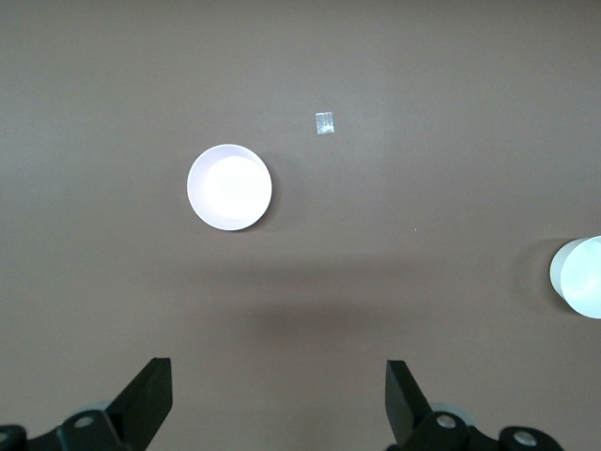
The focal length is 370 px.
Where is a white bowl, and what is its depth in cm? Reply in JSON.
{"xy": [228, 178], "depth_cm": 54.7}
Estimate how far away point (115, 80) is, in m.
0.54
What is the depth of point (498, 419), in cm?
57.9
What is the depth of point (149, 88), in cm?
53.7
